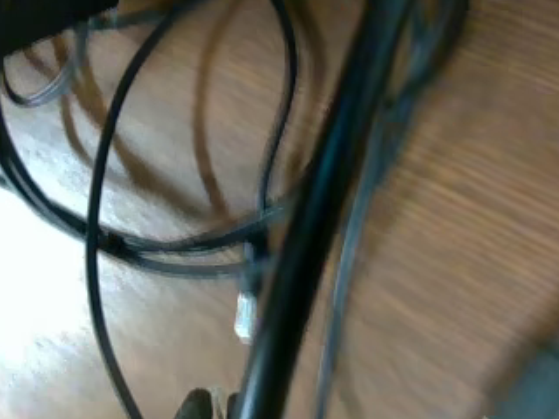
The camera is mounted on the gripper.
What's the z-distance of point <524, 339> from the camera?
Approx. 15.4 cm
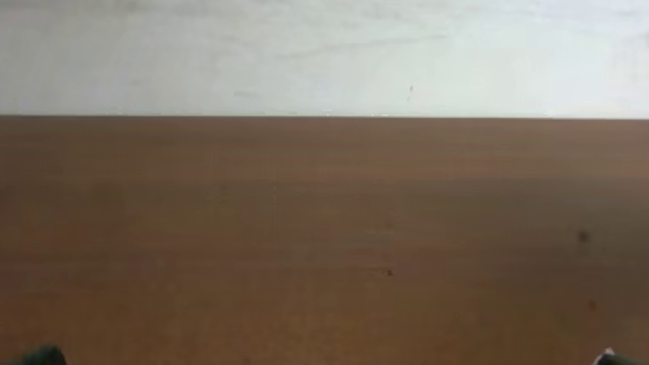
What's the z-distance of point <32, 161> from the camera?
Approx. 52.2 cm
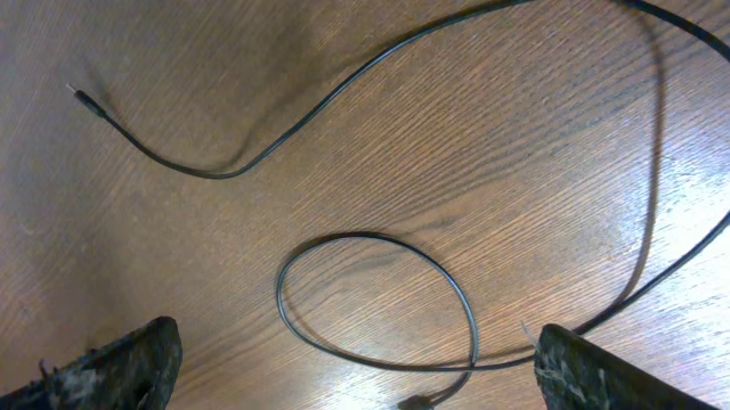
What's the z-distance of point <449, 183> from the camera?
Approx. 23.0 cm
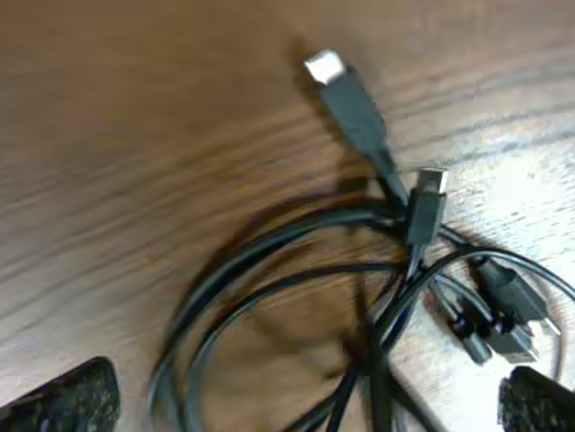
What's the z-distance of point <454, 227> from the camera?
Approx. 15.2 cm
